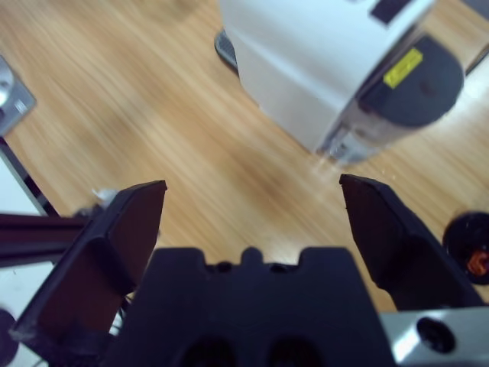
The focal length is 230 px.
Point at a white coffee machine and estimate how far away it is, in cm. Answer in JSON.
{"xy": [347, 73], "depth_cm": 19.8}
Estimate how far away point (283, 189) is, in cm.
37.1
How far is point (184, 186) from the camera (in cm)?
38.2
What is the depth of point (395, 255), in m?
0.077
